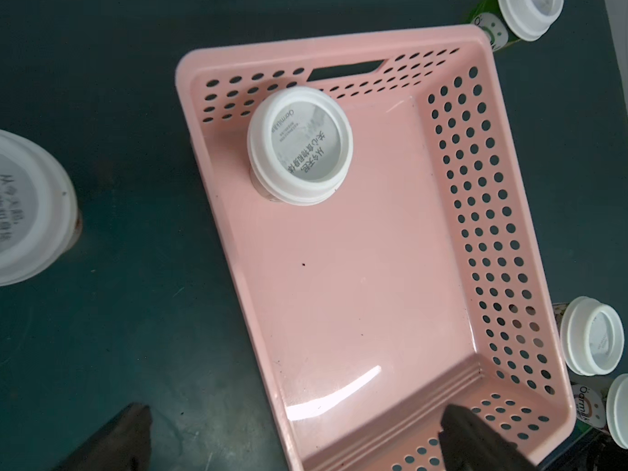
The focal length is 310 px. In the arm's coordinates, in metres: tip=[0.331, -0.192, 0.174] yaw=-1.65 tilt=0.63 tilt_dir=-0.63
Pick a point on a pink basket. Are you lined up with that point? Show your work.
Pink basket: pixel (391, 286)
Spot straight below the gripper: (225, 329)
Error right in the image ≈ 0.160 m
Error up in the image ≈ 0.029 m
Image right, in the arm's axes = (cos(yaw), sin(yaw)) = (cos(-1.65), sin(-1.65)) = (-0.079, -0.997)
Image up, in the arm's axes = (-sin(yaw), cos(yaw)) = (0.997, -0.079)
Move = error right × image right + error up × image up = 0.160 × (-0.079, -0.997) + 0.029 × (0.997, -0.079) = (0.016, -0.162) m
Target = tip + move = (0.331, -0.192) + (0.016, -0.162) = (0.347, -0.354) m
Length of the move = √(0.016² + (-0.162)²) = 0.163 m
Lined up (within 0.02 m)? 0.163 ≥ 0.02, so no
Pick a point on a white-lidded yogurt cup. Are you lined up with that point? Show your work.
White-lidded yogurt cup: pixel (300, 138)
Spot straight below the gripper: (225, 329)
Error right in the image ≈ 0.035 m
Error up in the image ≈ 0.123 m
Image right, in the arm's axes = (cos(yaw), sin(yaw)) = (cos(-1.65), sin(-1.65)) = (-0.079, -0.997)
Image up, in the arm's axes = (-sin(yaw), cos(yaw)) = (0.997, -0.079)
Move = error right × image right + error up × image up = 0.035 × (-0.079, -0.997) + 0.123 × (0.997, -0.079) = (0.120, -0.045) m
Target = tip + move = (0.331, -0.192) + (0.120, -0.045) = (0.451, -0.237) m
Length of the move = √(0.120² + (-0.045)²) = 0.128 m
Lined up (within 0.02 m)? 0.128 ≥ 0.02, so no
